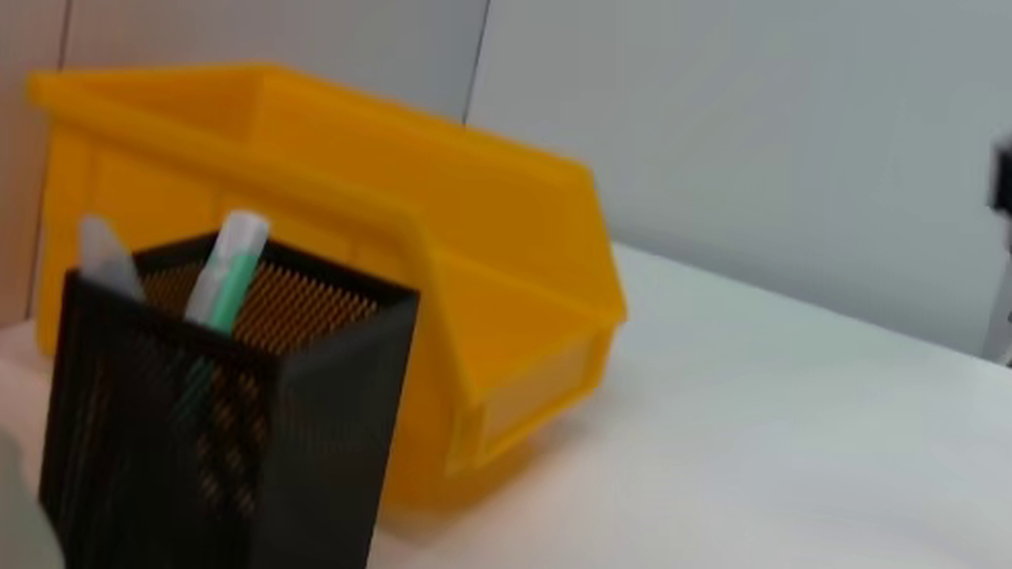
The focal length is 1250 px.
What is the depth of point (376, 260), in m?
0.45
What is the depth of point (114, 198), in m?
0.49
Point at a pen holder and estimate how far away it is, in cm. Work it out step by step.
Location: (209, 454)
Endpoints: (47, 430), (384, 474)
Span in pixels = √((384 - 47)² + (474 - 430)²) = 340 px
True span ≈ 9.7 cm
Distance = focal length × true span / span in pixels = 1250 × 9.7 / 340 = 35.7 cm
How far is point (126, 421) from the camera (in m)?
0.34
